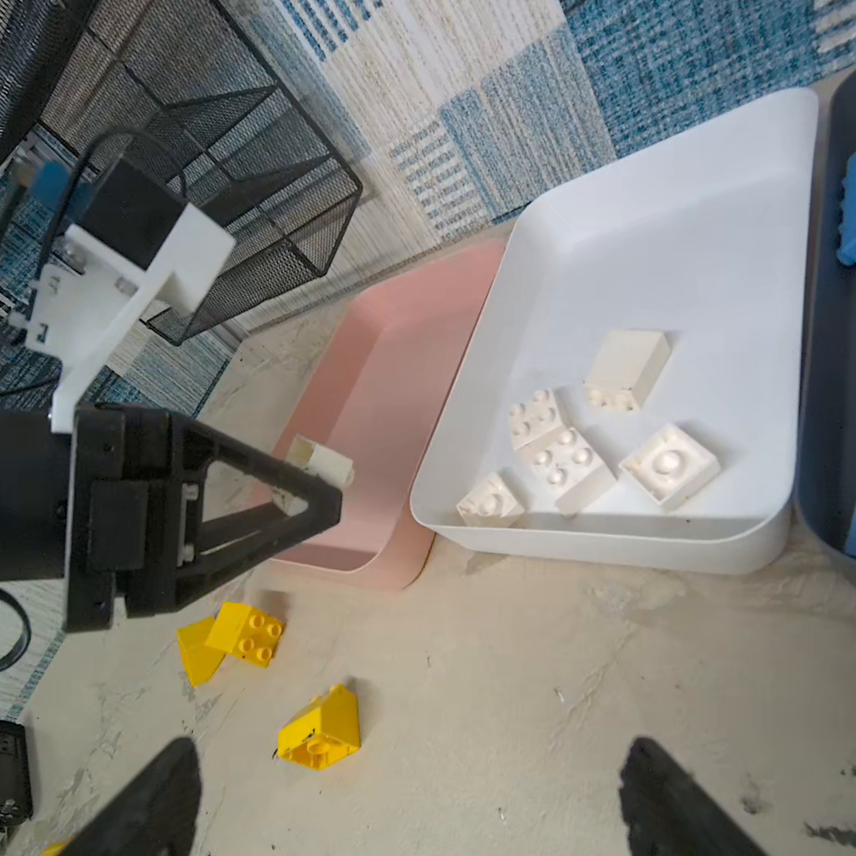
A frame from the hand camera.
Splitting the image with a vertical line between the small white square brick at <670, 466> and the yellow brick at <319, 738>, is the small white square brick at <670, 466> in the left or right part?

right

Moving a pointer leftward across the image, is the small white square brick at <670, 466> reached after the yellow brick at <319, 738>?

no

